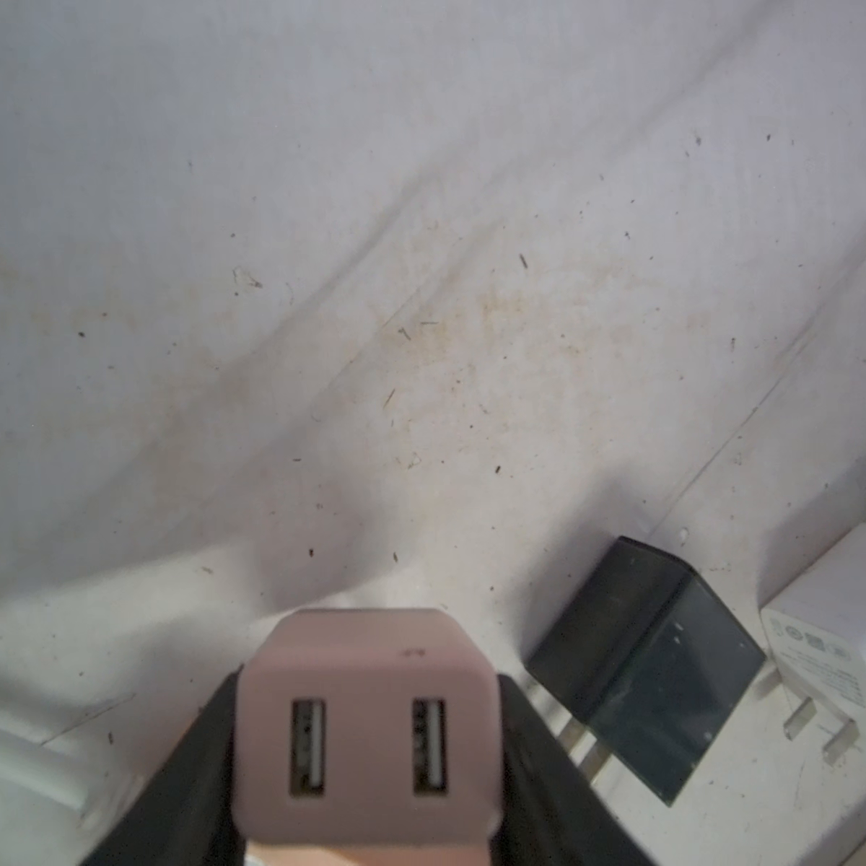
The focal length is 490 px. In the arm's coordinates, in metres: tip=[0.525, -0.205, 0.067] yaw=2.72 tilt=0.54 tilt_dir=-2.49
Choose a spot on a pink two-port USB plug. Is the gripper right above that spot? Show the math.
Pink two-port USB plug: pixel (369, 748)
Where the gripper would land: (376, 703)
Offset right in the image ≈ -0.008 m
Offset up in the image ≈ 0.008 m (measured parallel to the ground, though from here the point appears below the landing spot)
Image right, in the arm's axes = (cos(yaw), sin(yaw)) = (cos(2.72), sin(2.72)) = (-0.912, 0.409)
Image up, in the arm's axes = (-sin(yaw), cos(yaw)) = (-0.409, -0.912)
Move = offset right × image right + offset up × image up = -0.008 × (-0.912, 0.409) + 0.008 × (-0.409, -0.912) = (0.004, -0.011) m
New position = tip + move = (0.525, -0.205) + (0.004, -0.011) = (0.529, -0.216) m
Distance to move = √(0.004² + (-0.011)²) = 0.012 m
Lined up (within 0.02 m)? 0.012 < 0.02, so yes
